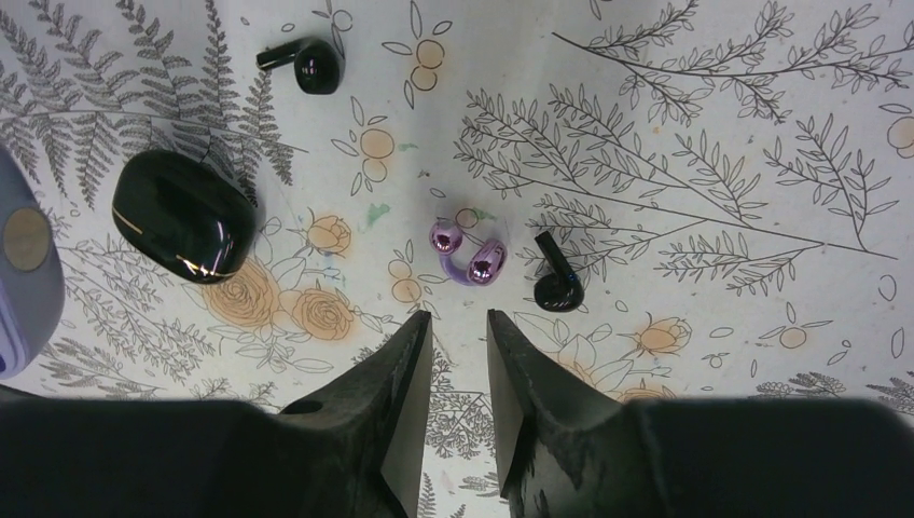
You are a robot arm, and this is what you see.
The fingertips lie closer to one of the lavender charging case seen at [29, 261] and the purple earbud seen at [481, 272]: the purple earbud.
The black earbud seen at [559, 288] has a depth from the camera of 0.171 m.
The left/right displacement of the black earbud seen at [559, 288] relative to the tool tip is 0.037 m to the right.
